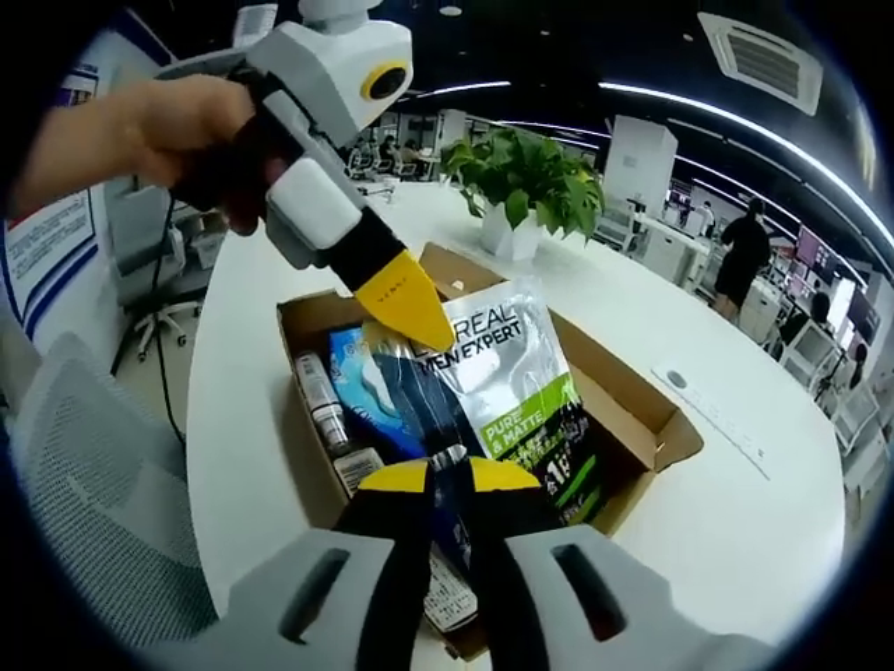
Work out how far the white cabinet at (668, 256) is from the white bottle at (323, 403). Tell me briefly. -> 315.1 centimetres or so.
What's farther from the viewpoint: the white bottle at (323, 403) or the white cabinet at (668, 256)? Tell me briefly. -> Probably the white cabinet.
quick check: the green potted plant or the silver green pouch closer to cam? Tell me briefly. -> The silver green pouch is closest.
